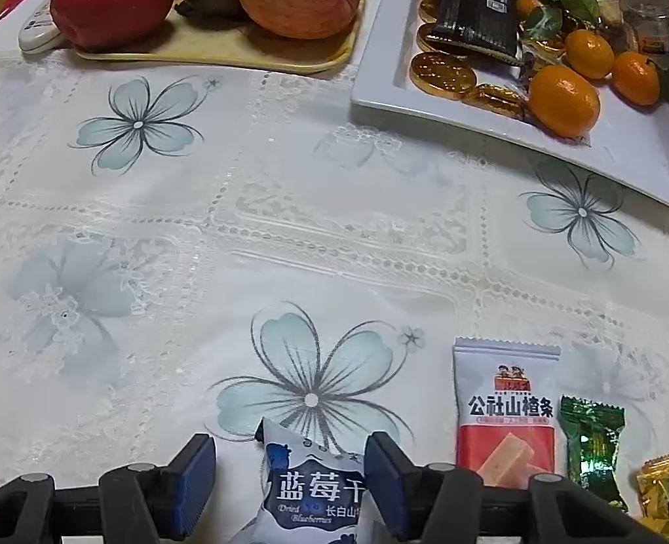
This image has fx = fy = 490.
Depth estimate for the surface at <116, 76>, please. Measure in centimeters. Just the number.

27.3

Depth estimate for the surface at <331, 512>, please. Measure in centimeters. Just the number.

14.3

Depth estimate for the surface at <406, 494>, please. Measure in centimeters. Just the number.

10.0

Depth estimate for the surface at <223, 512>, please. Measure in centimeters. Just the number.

16.1

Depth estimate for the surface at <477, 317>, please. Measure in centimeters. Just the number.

20.9

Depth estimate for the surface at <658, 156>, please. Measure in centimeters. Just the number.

28.1

